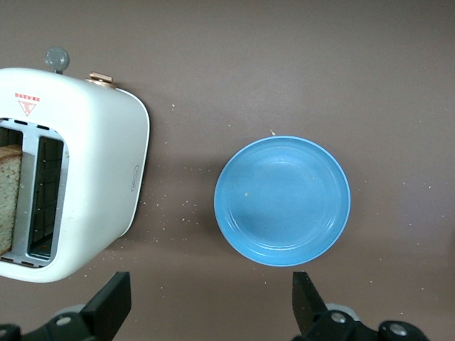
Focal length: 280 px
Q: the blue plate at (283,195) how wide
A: approximately 0.198 meters
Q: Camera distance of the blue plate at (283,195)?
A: approximately 0.422 meters
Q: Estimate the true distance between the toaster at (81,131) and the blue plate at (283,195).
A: approximately 0.285 meters
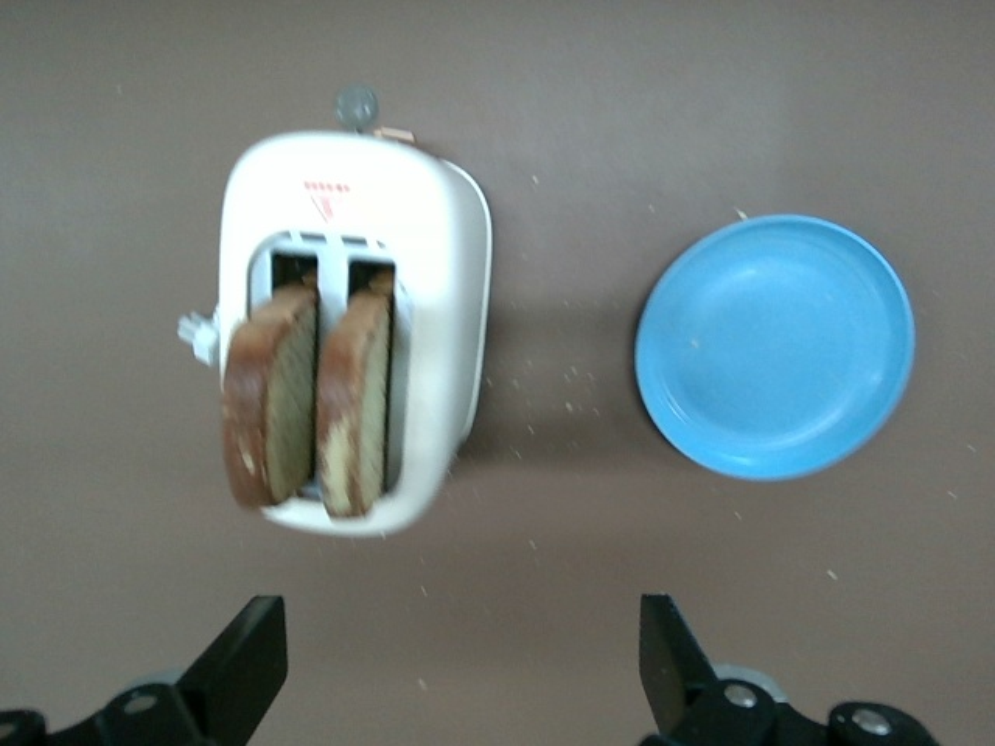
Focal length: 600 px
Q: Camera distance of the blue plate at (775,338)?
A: approximately 0.457 meters
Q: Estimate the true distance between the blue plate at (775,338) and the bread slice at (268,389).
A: approximately 0.367 meters
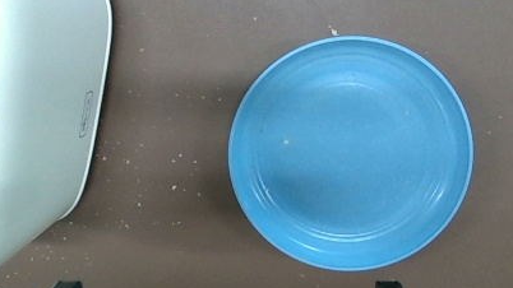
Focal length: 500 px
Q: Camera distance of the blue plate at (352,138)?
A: approximately 0.421 meters
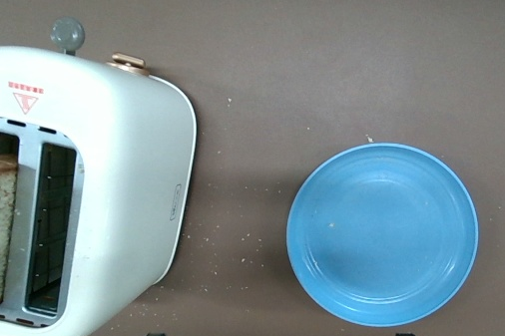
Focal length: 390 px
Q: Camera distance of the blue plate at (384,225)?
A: approximately 0.421 meters
